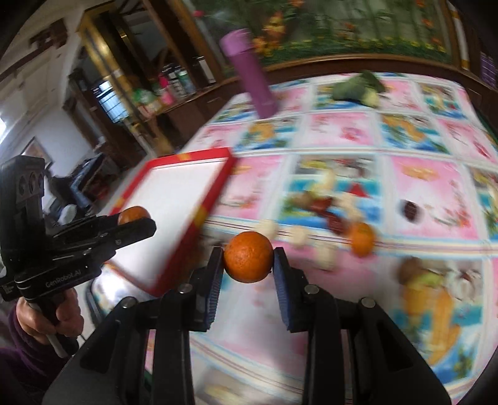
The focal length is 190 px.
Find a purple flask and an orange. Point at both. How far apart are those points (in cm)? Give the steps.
Purple flask: at (236, 44), depth ≈ 28.2 cm
Orange: at (248, 256), depth ≈ 10.6 cm
Difference across the image ≈ 35.1 cm
Depth difference = 28.2 − 10.6 = 17.6 cm
Straight-line distance = √(difference across the image² + depth difference²) = √(35.1² + 17.6²) = 39.3 cm
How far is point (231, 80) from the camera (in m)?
1.197
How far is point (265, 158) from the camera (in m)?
0.306
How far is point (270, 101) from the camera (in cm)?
38.7
